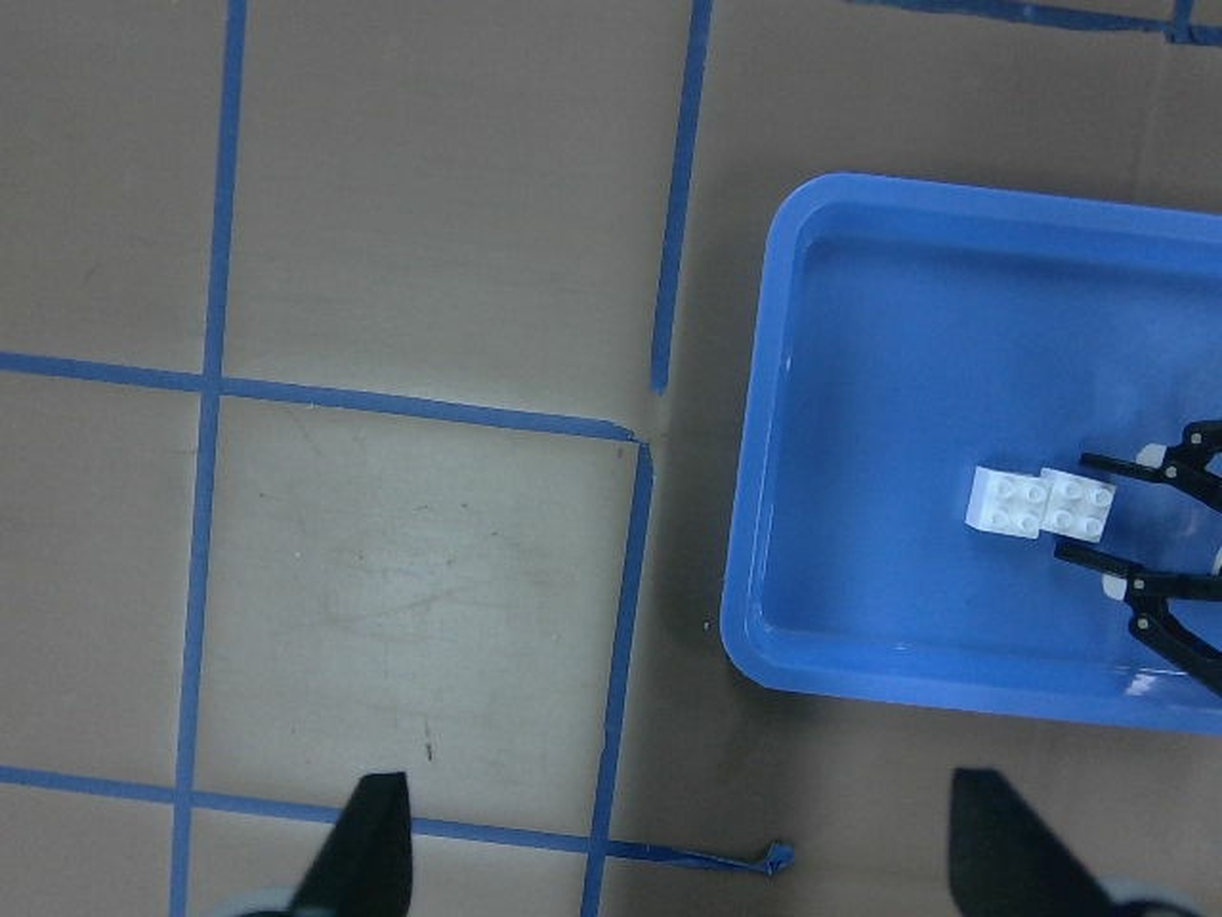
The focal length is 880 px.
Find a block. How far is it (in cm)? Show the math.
Location: (1007, 501)
Opposite edges: (971, 496), (1044, 510)
Size in pixels = √((1044 − 971)² + (510 − 496)²) = 74 px
True size ≈ 3.7 cm
Depth = focal length × true size / size in pixels = 880 × 3.7 / 74 = 44.0 cm
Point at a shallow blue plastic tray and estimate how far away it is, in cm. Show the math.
Location: (948, 329)
Opposite edges: (967, 708), (1024, 193)
Size in pixels = √((1024 − 967)² + (708 − 193)²) = 518 px
True size ≈ 26.5 cm
Depth = focal length × true size / size in pixels = 880 × 26.5 / 518 = 45.0 cm
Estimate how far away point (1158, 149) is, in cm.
46.4
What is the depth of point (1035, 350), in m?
0.475
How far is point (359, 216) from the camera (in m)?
0.475
